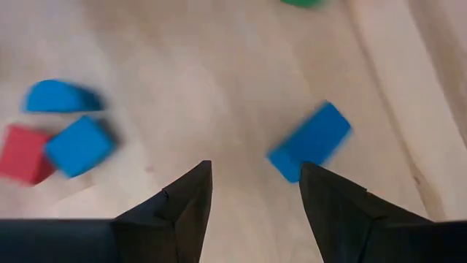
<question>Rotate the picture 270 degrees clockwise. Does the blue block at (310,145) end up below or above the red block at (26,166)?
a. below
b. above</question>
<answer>b</answer>
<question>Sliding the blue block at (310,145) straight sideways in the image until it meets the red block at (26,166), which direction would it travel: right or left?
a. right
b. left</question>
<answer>b</answer>
